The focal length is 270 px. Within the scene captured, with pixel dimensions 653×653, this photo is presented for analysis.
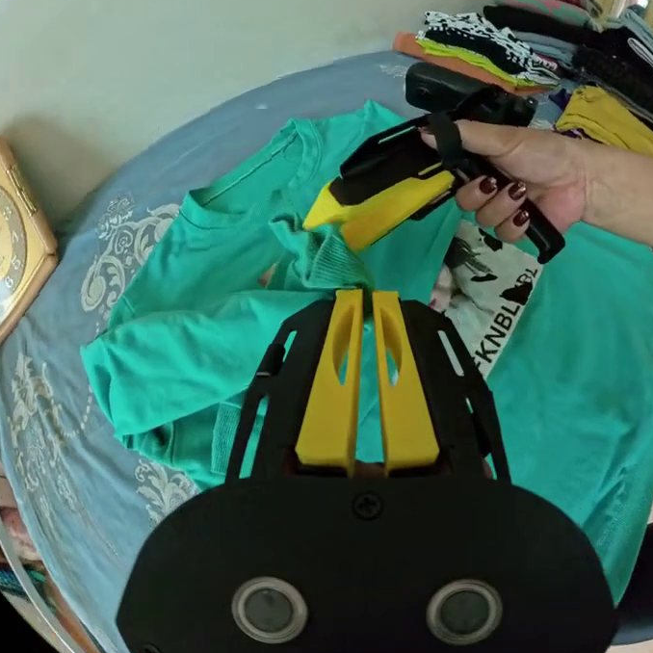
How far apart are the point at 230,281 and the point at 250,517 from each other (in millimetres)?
348

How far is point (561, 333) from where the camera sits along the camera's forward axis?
26.1 cm

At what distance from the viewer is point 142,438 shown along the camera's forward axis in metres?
0.278

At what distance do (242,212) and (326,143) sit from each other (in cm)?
21.5

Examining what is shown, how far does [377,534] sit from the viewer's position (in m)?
0.045

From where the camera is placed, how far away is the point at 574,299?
26.9 cm

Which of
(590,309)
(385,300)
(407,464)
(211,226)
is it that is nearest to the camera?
(407,464)

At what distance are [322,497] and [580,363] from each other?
370mm

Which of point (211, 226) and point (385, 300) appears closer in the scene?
point (385, 300)

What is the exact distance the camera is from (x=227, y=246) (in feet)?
1.263

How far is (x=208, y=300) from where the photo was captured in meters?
0.357

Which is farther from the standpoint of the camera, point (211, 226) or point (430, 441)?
point (211, 226)

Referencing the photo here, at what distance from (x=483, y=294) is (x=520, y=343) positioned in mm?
77

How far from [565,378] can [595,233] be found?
272 millimetres

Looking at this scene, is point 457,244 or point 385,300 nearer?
point 385,300

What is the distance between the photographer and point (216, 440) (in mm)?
270

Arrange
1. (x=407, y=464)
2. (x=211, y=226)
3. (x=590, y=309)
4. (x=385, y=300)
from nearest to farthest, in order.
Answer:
(x=407, y=464), (x=385, y=300), (x=590, y=309), (x=211, y=226)

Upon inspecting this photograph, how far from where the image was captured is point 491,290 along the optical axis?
0.985 ft

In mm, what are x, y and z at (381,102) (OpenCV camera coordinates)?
(113, -523, 493)

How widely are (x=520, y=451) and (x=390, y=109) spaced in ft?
2.239

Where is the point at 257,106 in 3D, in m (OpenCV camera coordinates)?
(-0.197, -0.548, 0.544)

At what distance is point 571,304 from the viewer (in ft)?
0.880

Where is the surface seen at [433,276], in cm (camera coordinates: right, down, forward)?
(13.2, -6.1, 31.5)
